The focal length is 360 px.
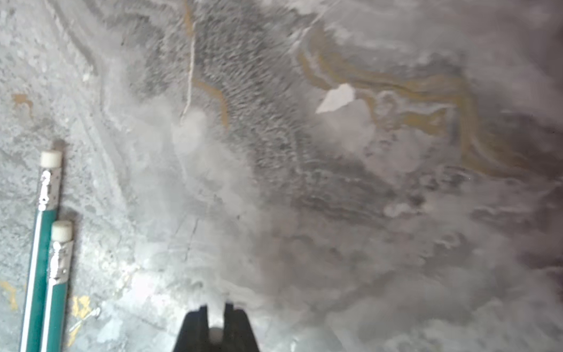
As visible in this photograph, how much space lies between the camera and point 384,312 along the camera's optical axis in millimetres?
131

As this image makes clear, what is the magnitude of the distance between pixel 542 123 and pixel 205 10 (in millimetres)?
110

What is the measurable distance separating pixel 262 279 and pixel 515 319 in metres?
0.08

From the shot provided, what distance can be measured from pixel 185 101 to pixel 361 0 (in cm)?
6.6

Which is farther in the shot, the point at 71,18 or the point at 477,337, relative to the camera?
the point at 477,337

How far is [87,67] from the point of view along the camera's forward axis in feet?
0.38

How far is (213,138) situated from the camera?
4.75 inches

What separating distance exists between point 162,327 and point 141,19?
102 millimetres

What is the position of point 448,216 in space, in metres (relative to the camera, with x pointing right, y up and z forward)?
(0.051, -0.011, 0.127)

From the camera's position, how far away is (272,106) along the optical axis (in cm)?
12.0

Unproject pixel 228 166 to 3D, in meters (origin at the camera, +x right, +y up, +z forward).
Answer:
(-0.019, 0.003, 0.122)

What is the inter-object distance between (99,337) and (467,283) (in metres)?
0.13

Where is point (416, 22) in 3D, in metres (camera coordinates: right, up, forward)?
(0.042, 0.046, 0.118)

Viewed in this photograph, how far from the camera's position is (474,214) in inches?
5.00

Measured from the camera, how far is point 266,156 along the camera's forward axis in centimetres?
12.2

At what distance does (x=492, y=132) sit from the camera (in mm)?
124

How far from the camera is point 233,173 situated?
0.12 metres

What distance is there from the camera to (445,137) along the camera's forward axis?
12.3cm
